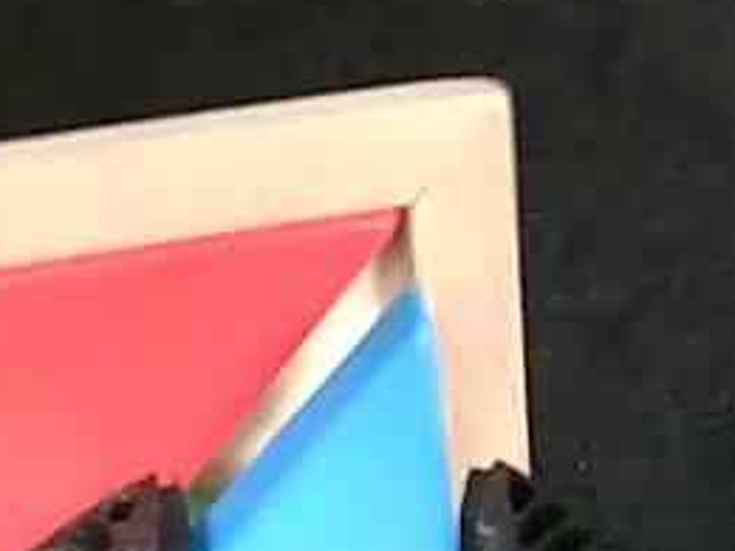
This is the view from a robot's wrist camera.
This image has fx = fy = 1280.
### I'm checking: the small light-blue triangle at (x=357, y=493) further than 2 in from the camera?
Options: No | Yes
Yes

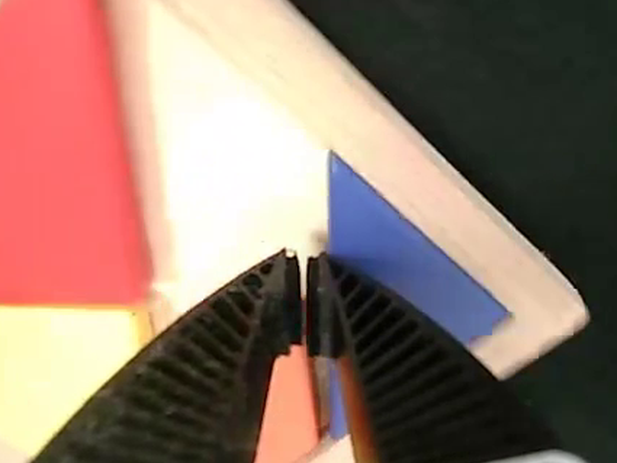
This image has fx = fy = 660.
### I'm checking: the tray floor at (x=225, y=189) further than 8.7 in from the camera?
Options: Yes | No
No

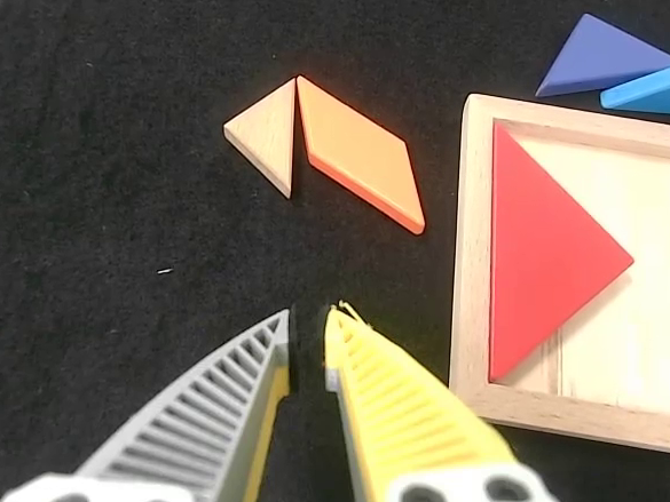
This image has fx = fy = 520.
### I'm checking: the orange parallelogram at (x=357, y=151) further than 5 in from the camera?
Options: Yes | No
Yes

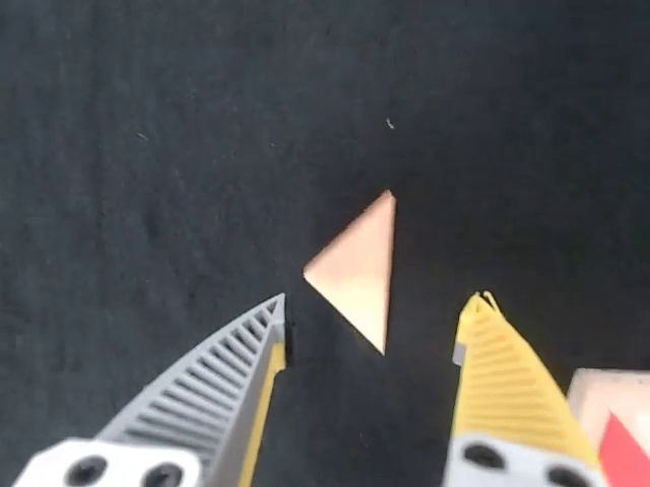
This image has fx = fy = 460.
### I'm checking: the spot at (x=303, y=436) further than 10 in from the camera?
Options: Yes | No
No

